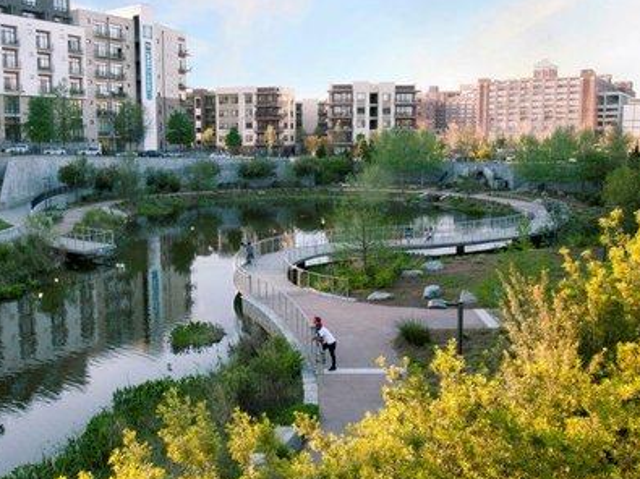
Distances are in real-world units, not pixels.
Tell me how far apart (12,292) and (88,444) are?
16.3 metres

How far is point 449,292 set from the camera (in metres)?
24.1

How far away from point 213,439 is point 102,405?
11.6 meters

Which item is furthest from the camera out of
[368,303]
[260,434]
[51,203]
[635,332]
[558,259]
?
[51,203]

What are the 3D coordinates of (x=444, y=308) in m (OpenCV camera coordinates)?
(4.25, 2.35, 21.88)

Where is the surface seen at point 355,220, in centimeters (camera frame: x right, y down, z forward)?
(156, -85, 2804)

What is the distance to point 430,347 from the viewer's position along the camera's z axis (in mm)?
17500

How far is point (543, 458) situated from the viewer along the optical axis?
603 cm

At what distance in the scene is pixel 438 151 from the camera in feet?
254

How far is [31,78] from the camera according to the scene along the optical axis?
69211mm

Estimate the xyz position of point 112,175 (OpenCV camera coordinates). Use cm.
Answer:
(-1989, -613, 5798)

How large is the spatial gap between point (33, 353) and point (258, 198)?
48201mm

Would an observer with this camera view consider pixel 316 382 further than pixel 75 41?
No

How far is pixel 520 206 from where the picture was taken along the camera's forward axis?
183 ft

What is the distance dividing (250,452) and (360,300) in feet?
57.9

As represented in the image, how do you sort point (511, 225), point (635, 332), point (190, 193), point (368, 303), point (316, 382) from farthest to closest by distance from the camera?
point (190, 193)
point (511, 225)
point (368, 303)
point (316, 382)
point (635, 332)

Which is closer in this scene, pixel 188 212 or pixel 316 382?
pixel 316 382

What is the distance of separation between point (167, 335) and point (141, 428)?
27.6ft

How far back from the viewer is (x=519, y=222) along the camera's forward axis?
36.7 meters

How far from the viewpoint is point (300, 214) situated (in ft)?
192

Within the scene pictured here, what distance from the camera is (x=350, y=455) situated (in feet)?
18.8

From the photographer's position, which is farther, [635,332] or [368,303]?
[368,303]

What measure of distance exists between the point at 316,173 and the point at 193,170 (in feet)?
53.8
